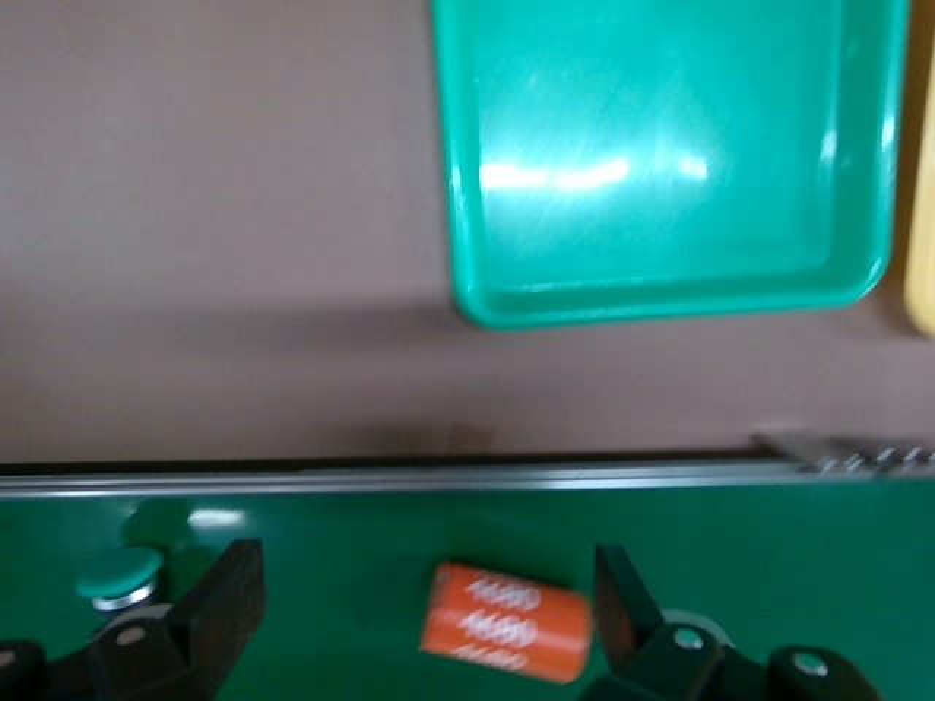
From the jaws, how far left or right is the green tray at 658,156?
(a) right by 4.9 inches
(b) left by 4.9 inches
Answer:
(a)
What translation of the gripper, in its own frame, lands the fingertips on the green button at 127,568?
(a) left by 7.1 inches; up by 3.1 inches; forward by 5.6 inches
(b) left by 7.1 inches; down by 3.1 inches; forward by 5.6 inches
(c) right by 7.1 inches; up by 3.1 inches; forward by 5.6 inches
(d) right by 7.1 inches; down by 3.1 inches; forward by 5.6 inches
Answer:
(b)
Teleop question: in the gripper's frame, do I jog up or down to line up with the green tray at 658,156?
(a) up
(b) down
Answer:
(a)
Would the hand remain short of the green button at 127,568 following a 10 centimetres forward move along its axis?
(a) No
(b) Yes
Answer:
(b)
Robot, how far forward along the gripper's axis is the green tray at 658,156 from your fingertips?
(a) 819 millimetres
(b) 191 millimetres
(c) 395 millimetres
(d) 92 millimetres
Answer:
(b)
